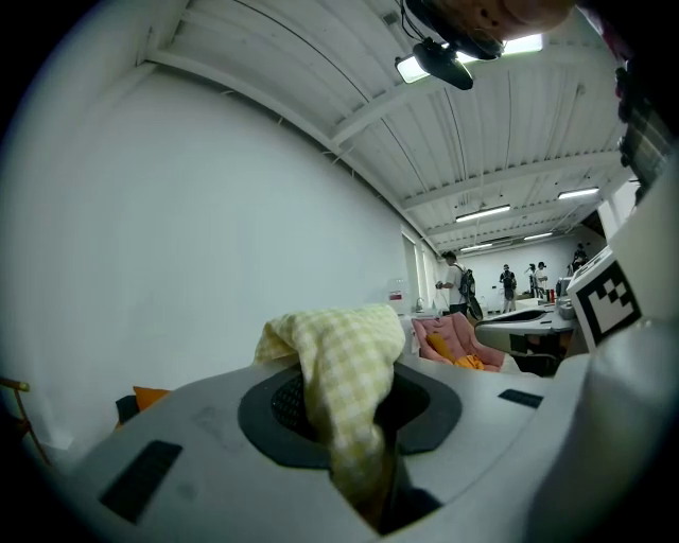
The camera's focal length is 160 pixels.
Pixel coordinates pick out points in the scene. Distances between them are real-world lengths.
(1) Give an estimate of the distance between the point at (358, 147) and the point at (201, 206).
Solution: roughly 1.67m
(2) How far from the camera would you say the point at (308, 147) is?
Solution: roughly 1.31m
(3) What's the depth to the point at (358, 147)?
Solution: roughly 1.55m
